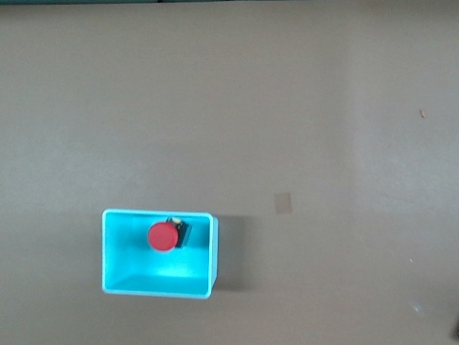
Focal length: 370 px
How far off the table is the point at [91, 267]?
approx. 0.0 inches
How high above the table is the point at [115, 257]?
approx. 1.7 inches
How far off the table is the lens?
approx. 20.8 inches
